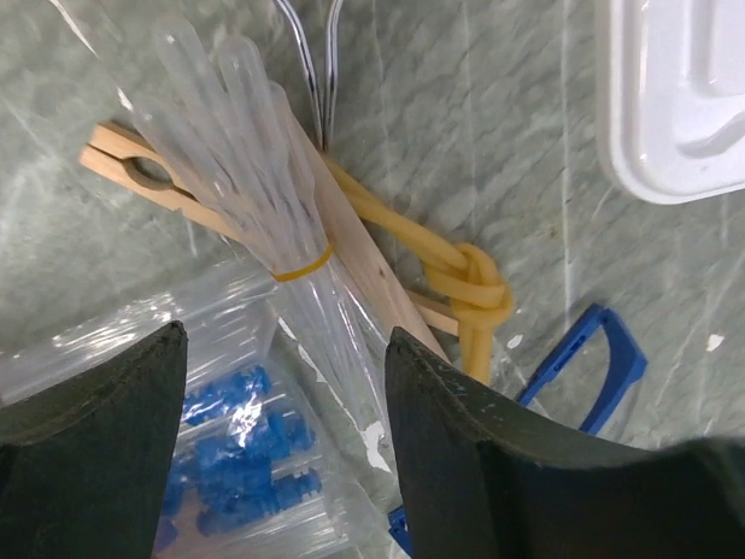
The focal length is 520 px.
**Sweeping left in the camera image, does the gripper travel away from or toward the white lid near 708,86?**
Away from

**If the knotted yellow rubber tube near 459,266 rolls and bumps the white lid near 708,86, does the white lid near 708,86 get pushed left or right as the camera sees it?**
Right

